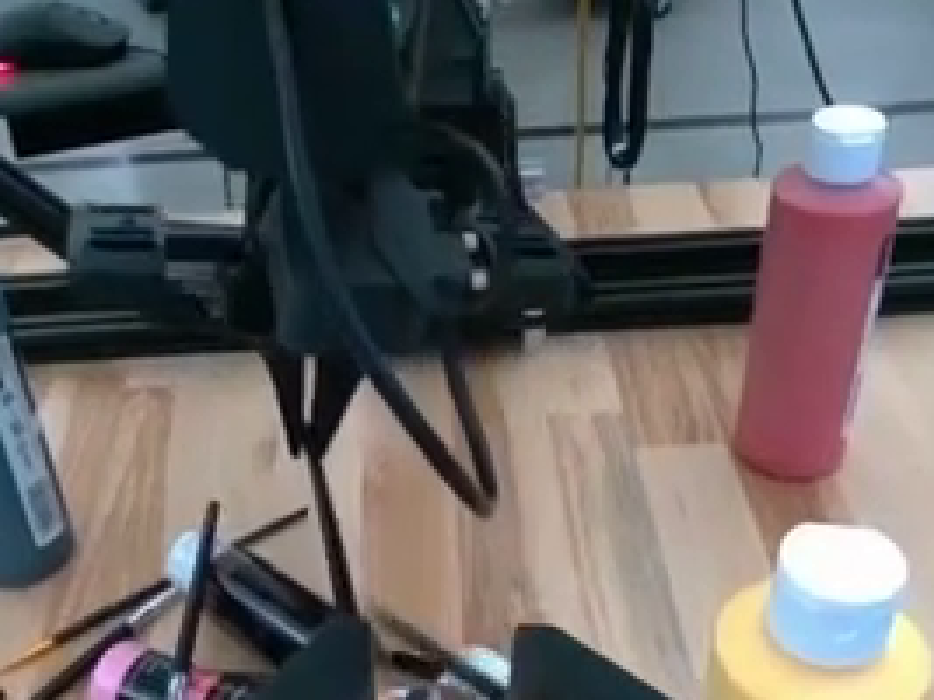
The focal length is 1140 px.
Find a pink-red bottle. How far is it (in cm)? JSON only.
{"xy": [837, 201], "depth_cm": 44.3}
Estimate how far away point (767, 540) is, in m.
0.495
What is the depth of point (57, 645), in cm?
48.1
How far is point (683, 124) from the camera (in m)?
2.959
